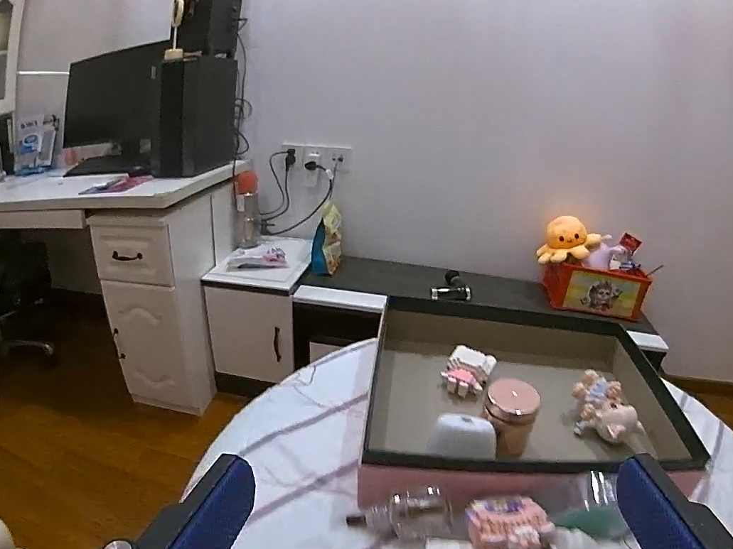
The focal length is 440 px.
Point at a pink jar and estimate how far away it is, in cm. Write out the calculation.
Position in the image: (511, 400)
Endpoints: (484, 413), (534, 421)
Span in pixels = sqrt((534 - 484)^2 + (421 - 413)^2) = 51 px
Real span ≈ 4.0 cm
Depth = focal length * real span / span in pixels = 440 * 4.0 / 51 = 34.5 cm
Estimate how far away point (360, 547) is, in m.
0.263
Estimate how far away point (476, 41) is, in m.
1.163
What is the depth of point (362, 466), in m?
0.275
